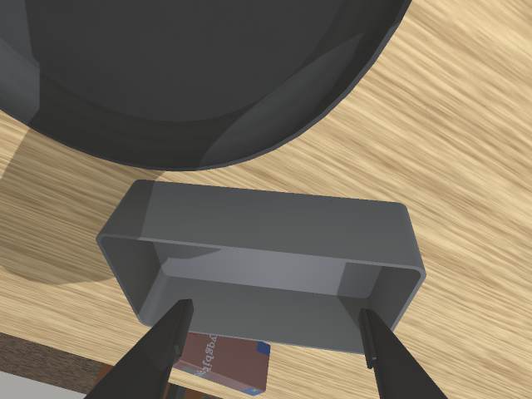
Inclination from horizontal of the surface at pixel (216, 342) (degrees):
90°
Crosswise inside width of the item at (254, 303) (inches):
3.6 inches
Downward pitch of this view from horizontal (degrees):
47°
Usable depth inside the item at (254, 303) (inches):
1.6 inches
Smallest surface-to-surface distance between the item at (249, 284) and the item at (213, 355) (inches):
2.1 inches
